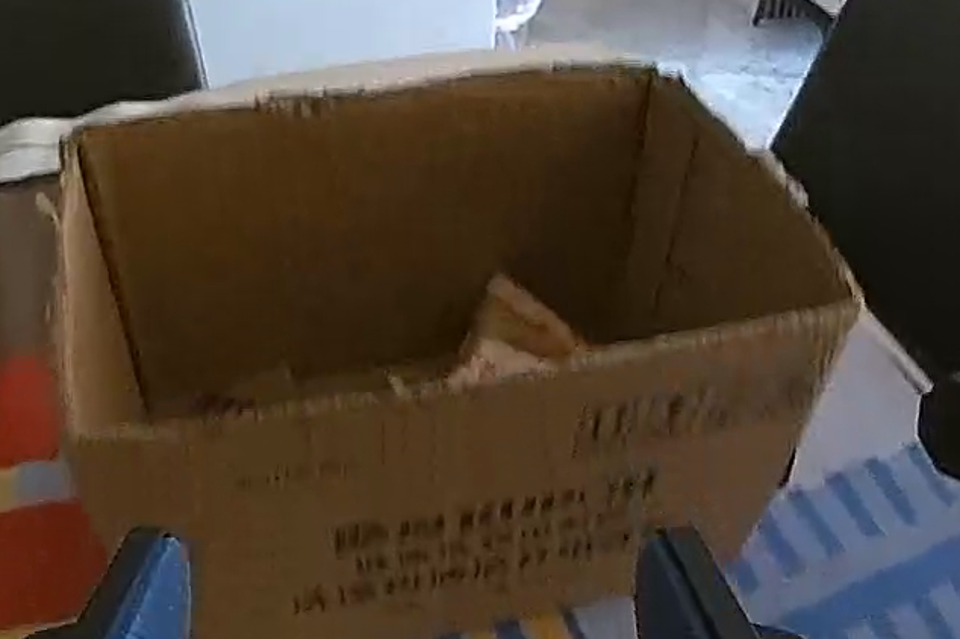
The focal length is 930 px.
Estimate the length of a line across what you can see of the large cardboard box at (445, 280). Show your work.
Actual size ~ 19.8 cm
Edge pixels: (412, 85), (504, 617)
Size in the image = sqrt((504 - 412)**2 + (617 - 85)**2) = 540 px
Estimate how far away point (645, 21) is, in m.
2.50
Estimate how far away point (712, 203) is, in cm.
33.8
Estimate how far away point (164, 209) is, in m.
0.34
